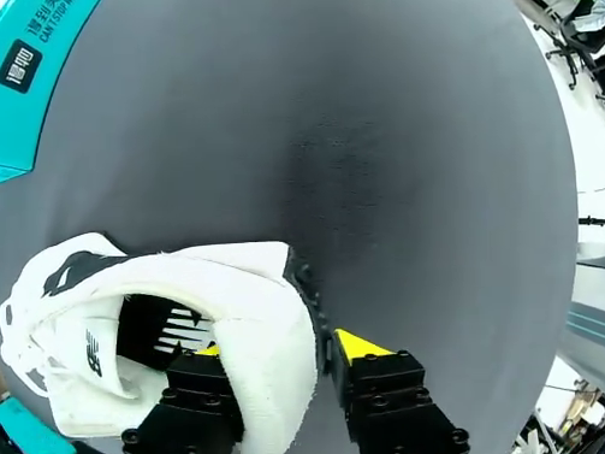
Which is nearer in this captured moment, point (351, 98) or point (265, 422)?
point (265, 422)

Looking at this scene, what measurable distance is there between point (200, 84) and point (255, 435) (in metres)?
0.215

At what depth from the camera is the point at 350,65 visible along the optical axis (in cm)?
16.7

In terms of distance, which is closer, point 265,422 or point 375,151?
point 265,422

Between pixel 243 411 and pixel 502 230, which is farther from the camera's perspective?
pixel 502 230

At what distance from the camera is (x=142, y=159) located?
16.2cm

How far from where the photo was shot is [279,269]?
131 mm

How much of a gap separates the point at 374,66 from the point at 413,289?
17.4 centimetres

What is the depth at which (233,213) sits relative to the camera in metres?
0.164

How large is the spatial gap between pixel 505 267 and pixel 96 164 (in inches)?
14.52

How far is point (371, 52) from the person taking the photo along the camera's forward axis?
0.551 feet

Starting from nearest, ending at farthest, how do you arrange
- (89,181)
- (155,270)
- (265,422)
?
(265,422)
(155,270)
(89,181)

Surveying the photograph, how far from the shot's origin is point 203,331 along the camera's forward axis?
0.406ft

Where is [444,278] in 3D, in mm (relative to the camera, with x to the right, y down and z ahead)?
(108, 39, 170)

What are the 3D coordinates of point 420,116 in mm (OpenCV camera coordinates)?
(92, -86, 169)

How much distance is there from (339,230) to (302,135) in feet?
0.227

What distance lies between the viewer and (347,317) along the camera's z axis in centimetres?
16.7

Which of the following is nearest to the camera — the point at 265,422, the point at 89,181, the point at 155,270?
the point at 265,422

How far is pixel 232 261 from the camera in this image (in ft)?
0.436

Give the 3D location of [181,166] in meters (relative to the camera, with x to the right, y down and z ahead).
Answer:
(-0.086, -0.043, 0.163)

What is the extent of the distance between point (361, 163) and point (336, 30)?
123mm

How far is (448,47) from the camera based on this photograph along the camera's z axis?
6.72 inches
